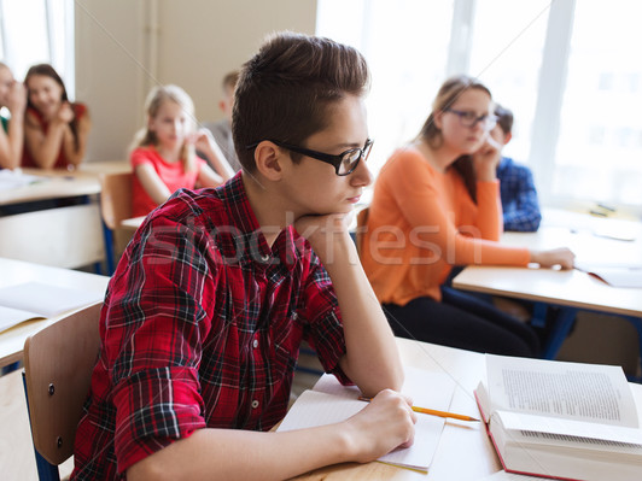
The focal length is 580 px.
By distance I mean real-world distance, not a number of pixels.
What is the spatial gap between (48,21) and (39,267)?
3.12m

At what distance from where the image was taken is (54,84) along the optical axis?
3.67 m

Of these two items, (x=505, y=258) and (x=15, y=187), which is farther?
(x=15, y=187)

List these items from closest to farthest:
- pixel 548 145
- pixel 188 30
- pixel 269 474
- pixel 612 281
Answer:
pixel 269 474 < pixel 612 281 < pixel 548 145 < pixel 188 30

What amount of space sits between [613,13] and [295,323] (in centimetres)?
292

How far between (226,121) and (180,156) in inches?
24.4

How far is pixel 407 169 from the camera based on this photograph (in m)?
1.96

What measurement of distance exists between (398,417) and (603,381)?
36 centimetres

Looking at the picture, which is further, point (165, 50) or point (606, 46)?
point (165, 50)

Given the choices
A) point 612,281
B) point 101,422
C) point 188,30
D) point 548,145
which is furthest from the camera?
point 188,30

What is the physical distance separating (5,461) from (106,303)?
78 cm

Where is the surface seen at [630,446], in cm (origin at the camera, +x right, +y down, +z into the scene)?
(43, 29, 82)

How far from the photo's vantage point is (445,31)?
3472 mm

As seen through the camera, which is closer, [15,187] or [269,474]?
[269,474]

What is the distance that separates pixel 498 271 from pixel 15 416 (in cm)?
149

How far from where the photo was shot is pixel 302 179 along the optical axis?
98cm

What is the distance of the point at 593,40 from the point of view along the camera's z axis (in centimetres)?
319

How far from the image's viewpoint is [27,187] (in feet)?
9.55

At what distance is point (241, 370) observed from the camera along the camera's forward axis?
980 mm

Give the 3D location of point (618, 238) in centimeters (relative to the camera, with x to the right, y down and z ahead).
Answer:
(133, -1, 262)

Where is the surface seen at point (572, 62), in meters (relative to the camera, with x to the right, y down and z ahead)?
(1.39, -0.99, 3.25)

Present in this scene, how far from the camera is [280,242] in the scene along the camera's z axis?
3.46 feet

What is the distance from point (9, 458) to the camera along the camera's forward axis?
1394 mm
